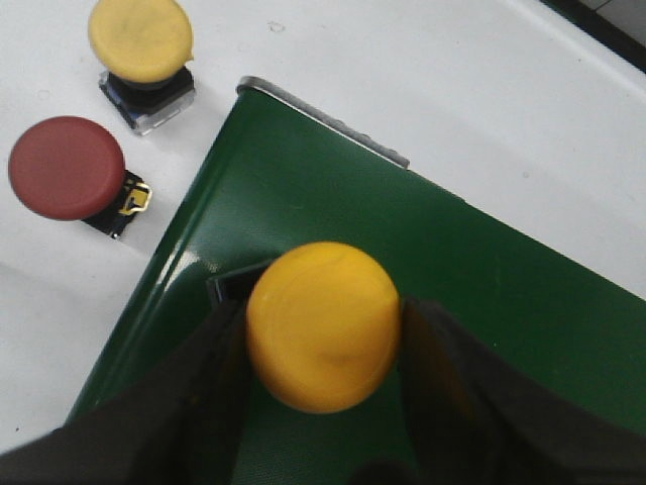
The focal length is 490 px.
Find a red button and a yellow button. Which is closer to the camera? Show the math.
Red button: at (66, 162), depth ≈ 17.9 cm
Yellow button: at (324, 327), depth ≈ 11.9 cm
Compare the depths: 11.9 < 17.9
Closer to the camera: yellow button
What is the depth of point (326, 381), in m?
0.117
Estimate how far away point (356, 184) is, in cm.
21.3
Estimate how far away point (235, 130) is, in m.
0.204
